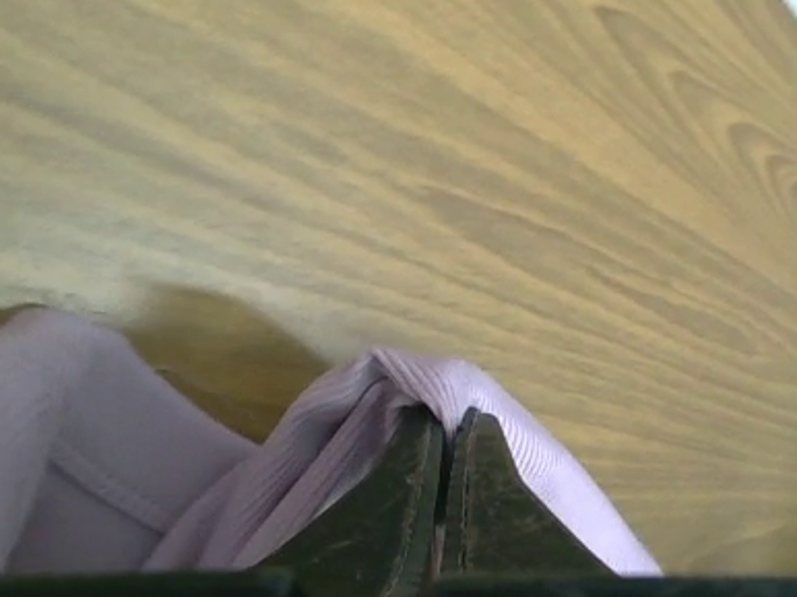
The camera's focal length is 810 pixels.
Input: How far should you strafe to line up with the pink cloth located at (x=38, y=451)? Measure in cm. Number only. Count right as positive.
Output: -6.7
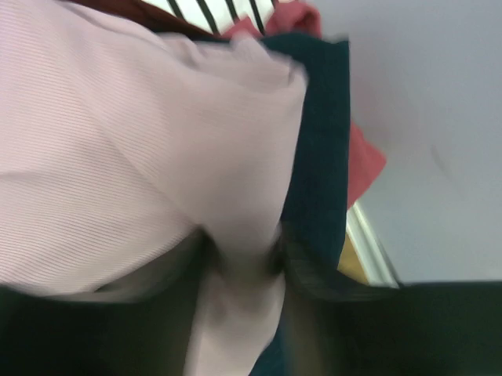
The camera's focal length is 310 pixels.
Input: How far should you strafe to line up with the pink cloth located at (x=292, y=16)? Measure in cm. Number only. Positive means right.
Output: 3.3
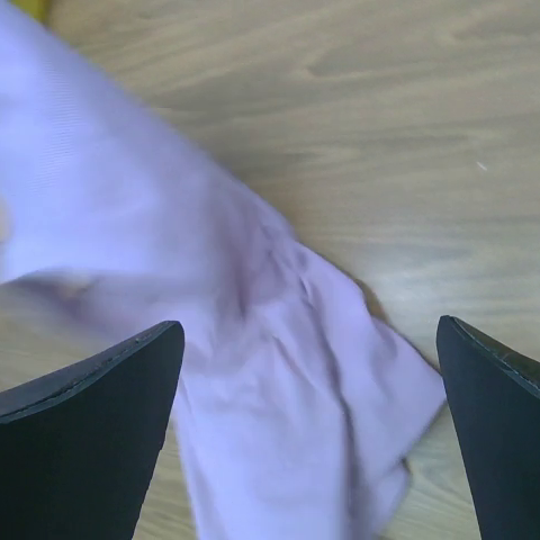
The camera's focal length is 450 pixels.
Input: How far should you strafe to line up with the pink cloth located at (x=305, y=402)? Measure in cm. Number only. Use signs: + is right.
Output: -0.7
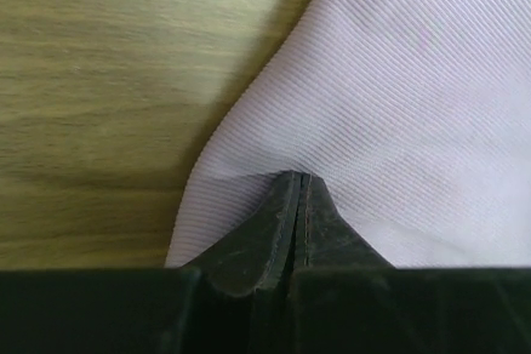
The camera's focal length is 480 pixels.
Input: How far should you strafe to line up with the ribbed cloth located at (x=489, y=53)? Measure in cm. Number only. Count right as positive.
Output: 6.4
